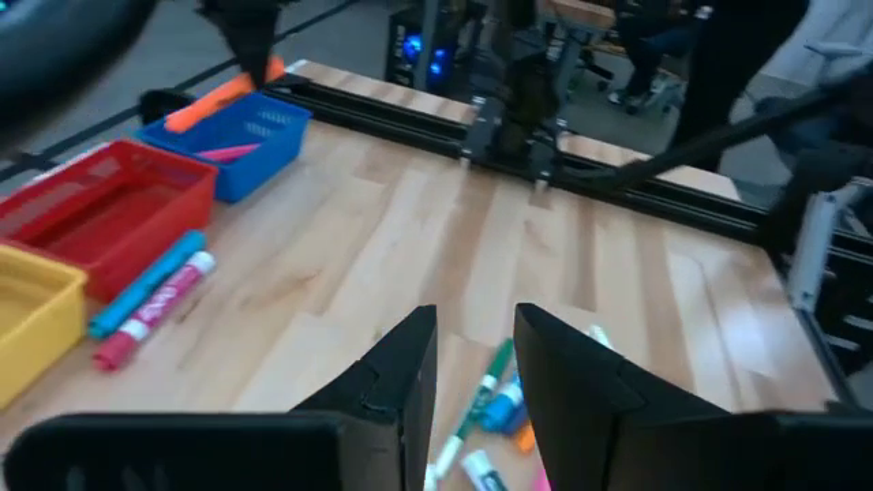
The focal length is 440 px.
Prompt: Taking the green marker at (489, 382) as the reference point, is the blue marker at (107, 321) to the right or to the left in the picture?
Response: Left

Prompt: The red marker at (119, 347) stays where it is. Does the green marker at (489, 382) need to be moved left or right to reach it?
Response: Left

